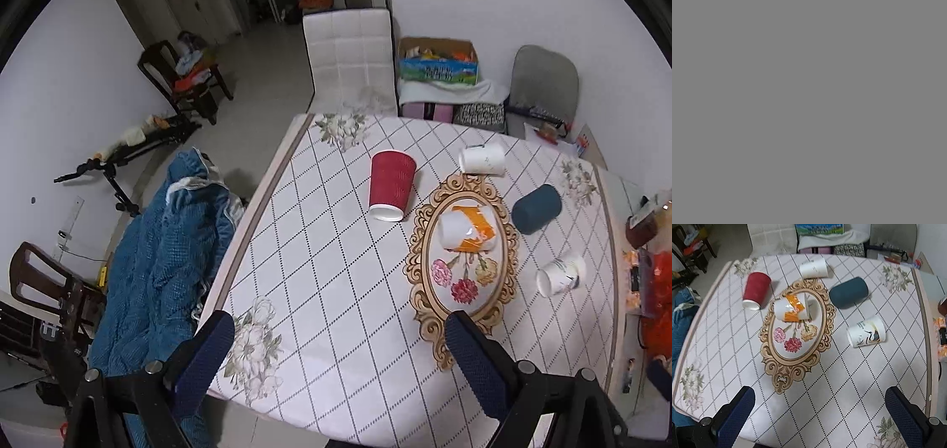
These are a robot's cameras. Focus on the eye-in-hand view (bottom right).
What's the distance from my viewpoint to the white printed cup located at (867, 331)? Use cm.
34.9 centimetres
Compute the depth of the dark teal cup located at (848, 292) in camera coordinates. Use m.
0.399 metres
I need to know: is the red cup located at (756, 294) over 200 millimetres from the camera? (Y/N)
Y
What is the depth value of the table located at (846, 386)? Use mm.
354 millimetres
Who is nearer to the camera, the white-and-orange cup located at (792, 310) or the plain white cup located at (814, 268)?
The white-and-orange cup
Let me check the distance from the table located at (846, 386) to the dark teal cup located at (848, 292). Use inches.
9.5 inches
